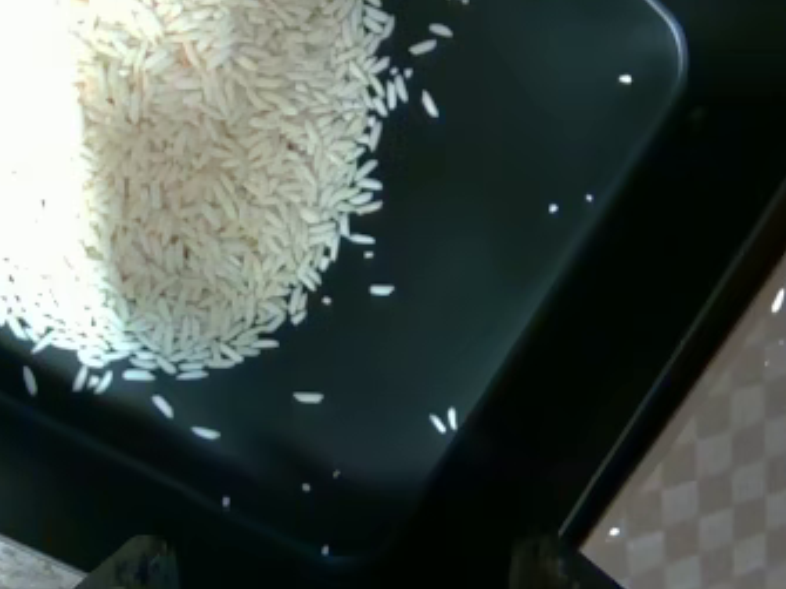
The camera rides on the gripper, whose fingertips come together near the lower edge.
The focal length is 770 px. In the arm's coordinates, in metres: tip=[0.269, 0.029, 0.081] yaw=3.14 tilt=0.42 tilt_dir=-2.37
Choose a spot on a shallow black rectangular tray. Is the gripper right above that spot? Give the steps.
Shallow black rectangular tray: pixel (592, 233)
Where the gripper would land: (217, 385)
Gap right in the picture ≈ 0.099 m
Gap up in the picture ≈ 0.034 m
Picture right, in the arm's axes = (cos(yaw), sin(yaw)) = (cos(3.14), sin(3.14)) = (-1.000, 0.002)
Picture up, in the arm's axes = (-sin(yaw), cos(yaw)) = (-0.002, -1.000)
Move = gap right × picture right + gap up × picture up = 0.099 × (-1.000, 0.002) + 0.034 × (-0.002, -1.000) = (-0.099, -0.034) m
Goal = tip + move = (0.269, 0.029) + (-0.099, -0.034) = (0.170, -0.005) m
Length of the move = √((-0.099)² + (-0.034)²) = 0.105 m
Lined up (within 0.02 m)? 0.105 ≥ 0.02, so no
